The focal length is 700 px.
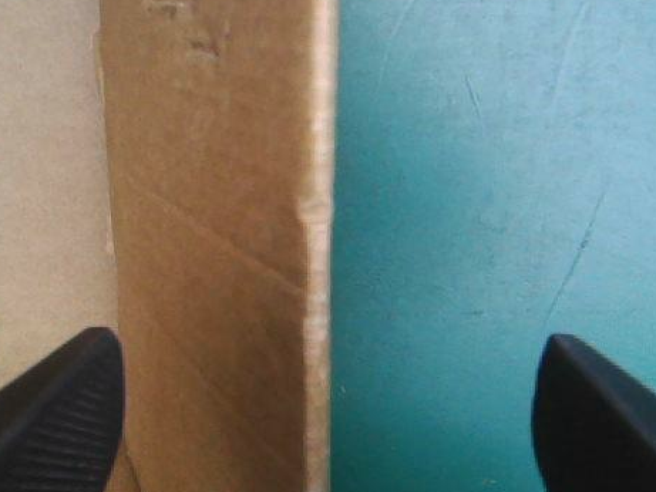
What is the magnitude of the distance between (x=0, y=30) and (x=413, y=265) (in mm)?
135

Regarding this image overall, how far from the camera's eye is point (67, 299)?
0.213 metres

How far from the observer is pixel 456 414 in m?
0.223

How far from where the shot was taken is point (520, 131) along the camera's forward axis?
19.8 centimetres

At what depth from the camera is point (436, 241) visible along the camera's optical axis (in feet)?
0.682

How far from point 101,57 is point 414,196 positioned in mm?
96

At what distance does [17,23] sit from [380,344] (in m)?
0.139

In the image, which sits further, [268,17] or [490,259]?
[490,259]

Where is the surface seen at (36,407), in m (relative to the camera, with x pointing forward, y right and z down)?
(0.092, -0.037, 0.020)

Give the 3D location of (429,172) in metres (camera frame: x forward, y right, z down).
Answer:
(0.202, 0.029, -0.021)

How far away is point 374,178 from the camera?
8.00 inches

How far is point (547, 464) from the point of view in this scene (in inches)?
4.44

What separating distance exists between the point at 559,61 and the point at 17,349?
0.180 metres

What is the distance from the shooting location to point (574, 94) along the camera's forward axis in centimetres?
19.5

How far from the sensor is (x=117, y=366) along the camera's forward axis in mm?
116

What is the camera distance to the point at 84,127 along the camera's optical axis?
0.199 metres

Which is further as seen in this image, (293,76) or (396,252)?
(396,252)

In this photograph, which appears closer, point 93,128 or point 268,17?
point 268,17

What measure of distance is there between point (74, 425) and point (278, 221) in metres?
0.039

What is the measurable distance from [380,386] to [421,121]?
0.270 feet

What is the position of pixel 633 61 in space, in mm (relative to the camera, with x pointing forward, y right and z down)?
(192, 84, -51)
